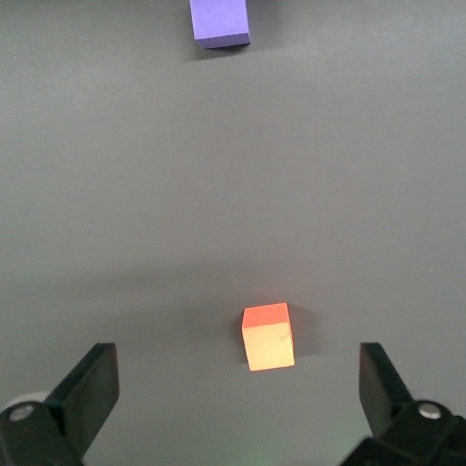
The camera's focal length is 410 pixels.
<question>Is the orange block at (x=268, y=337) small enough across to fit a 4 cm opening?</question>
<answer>No</answer>
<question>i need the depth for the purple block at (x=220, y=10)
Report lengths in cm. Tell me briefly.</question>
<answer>The depth is 46.3 cm.</answer>
